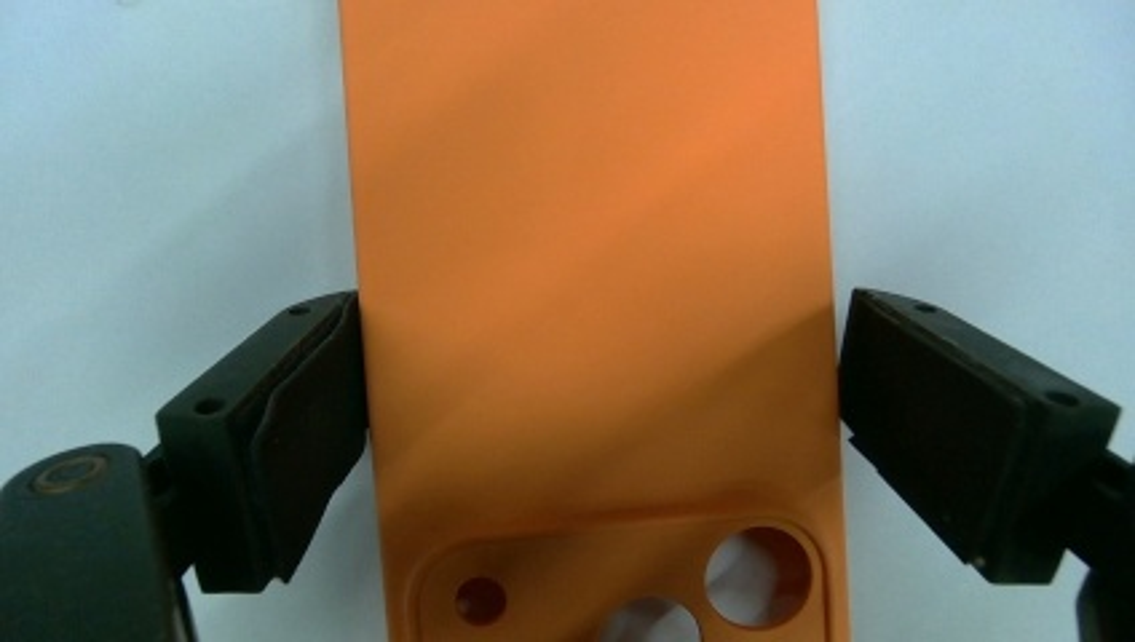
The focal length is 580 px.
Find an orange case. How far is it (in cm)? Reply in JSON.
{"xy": [590, 135], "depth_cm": 8.4}
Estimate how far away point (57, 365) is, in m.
0.098
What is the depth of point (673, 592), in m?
0.086
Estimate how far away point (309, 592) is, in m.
0.102
